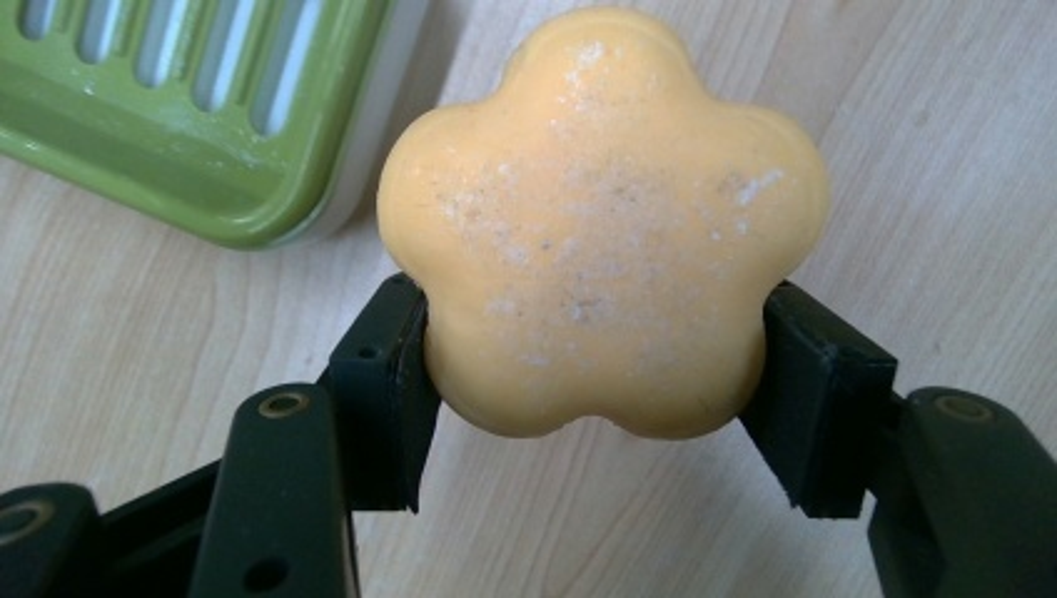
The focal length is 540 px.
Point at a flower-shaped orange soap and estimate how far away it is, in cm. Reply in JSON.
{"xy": [604, 203], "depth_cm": 6.4}
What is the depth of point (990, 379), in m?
0.145
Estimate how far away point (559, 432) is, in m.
0.157
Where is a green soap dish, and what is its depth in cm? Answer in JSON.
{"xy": [203, 105], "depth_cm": 14.2}
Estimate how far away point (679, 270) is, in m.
0.065
